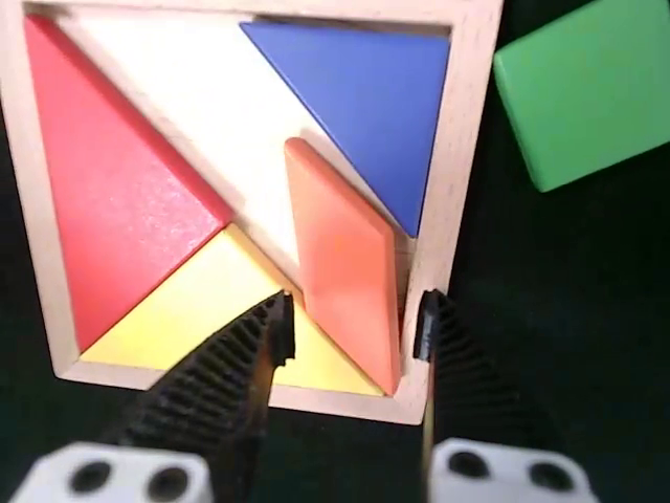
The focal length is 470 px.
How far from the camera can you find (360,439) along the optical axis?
0.527ft

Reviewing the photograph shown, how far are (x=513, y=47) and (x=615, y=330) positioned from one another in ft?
0.279

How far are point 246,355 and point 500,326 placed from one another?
0.253ft

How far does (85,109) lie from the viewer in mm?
123

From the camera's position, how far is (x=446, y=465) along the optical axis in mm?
75

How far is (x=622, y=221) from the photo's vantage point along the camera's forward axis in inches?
4.87

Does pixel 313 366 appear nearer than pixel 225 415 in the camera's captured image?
No

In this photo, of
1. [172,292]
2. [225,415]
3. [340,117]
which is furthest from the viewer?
[172,292]

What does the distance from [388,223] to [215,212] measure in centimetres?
4.7

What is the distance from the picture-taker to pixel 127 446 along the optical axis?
81mm

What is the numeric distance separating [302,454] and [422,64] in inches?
5.15

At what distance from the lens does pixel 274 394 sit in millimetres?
149

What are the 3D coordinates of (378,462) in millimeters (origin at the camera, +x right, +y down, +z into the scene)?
(17, 75, 164)

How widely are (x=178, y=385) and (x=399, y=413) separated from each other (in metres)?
0.077

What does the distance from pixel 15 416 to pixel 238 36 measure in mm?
158

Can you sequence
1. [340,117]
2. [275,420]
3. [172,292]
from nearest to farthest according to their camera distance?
[340,117] → [172,292] → [275,420]

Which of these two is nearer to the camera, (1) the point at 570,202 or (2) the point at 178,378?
(2) the point at 178,378

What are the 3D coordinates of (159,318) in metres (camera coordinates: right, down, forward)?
(-0.051, 0.022, 0.145)

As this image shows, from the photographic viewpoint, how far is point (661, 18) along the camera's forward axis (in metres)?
0.098

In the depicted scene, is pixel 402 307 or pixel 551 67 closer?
pixel 551 67

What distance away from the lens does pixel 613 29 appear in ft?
0.326

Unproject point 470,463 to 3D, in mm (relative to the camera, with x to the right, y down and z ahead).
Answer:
(23, 35, 77)

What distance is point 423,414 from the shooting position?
0.145 m
